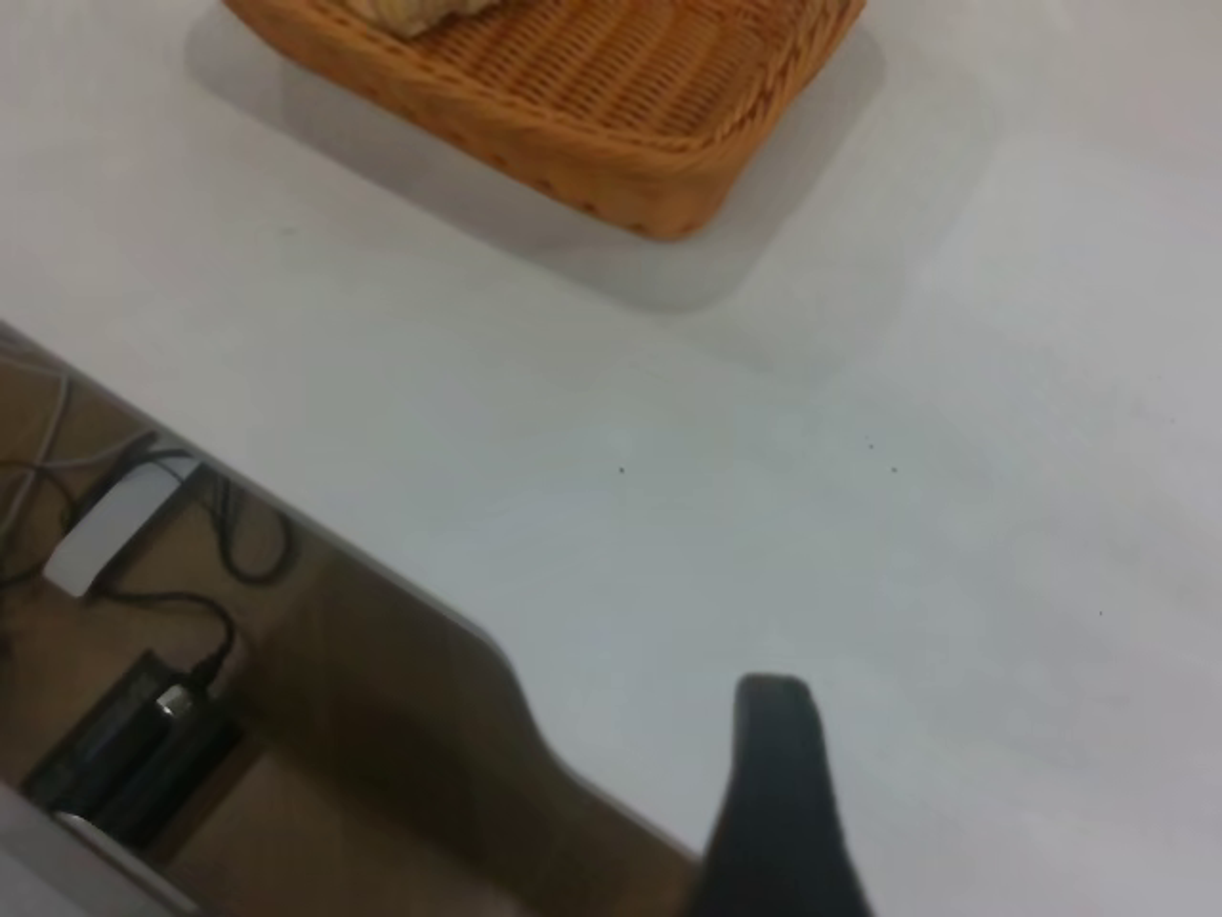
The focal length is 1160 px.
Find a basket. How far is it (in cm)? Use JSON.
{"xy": [611, 153], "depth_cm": 42.2}
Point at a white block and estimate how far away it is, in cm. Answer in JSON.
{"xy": [105, 526], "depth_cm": 132.0}
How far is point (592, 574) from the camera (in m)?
0.44
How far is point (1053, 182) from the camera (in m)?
0.53
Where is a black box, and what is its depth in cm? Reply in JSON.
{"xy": [134, 765], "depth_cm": 117.0}
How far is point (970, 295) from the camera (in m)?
0.50
